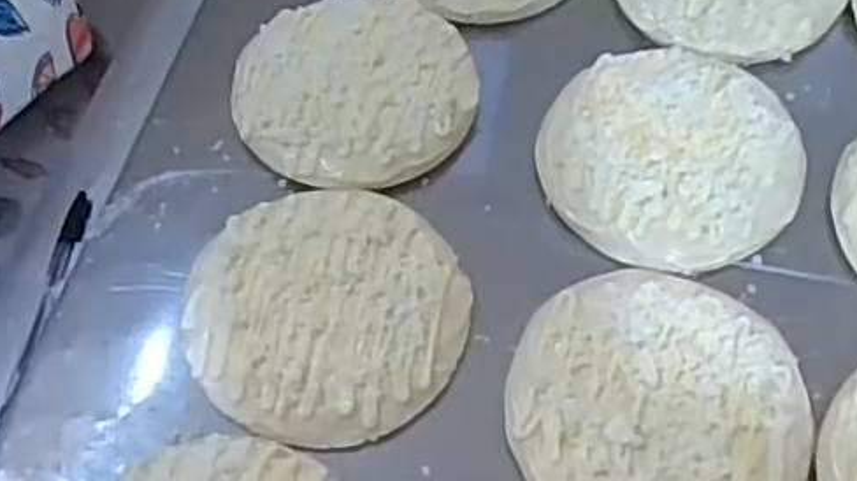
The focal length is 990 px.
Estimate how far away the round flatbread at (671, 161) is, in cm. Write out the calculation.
Edges: (535, 161), (807, 161)
Actual size ≈ 15.7 cm
Apparent size = 807 − 535 = 272 px
Distance from the camera = focal length × actual size ÷ apparent size = 990 × 15.7 ÷ 272 = 57.1 cm
